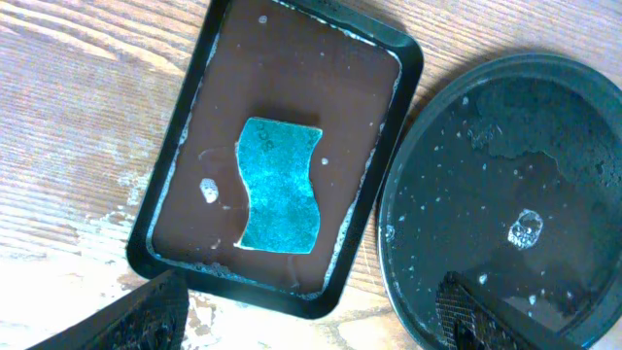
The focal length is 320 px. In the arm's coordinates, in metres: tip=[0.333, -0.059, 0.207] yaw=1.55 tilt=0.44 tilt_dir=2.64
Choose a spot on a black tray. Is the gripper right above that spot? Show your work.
Black tray: pixel (143, 262)
Where the gripper would land: (265, 197)
Offset right in the image ≈ -0.103 m
Offset up in the image ≈ -0.054 m
Image right, in the arm's axes = (cos(yaw), sin(yaw)) = (cos(1.55), sin(1.55)) = (0.021, 1.000)
Image up, in the arm's axes = (-sin(yaw), cos(yaw)) = (-1.000, 0.021)
Move = offset right × image right + offset up × image up = -0.103 × (0.021, 1.000) + (-0.054) × (-1.000, 0.021) = (0.052, -0.104) m
Goal = tip + move = (0.333, -0.059) + (0.052, -0.104) = (0.385, -0.163) m
Distance to move = √(0.052² + (-0.104)²) = 0.116 m
Lined up (within 0.02 m)? 0.116 ≥ 0.02, so no
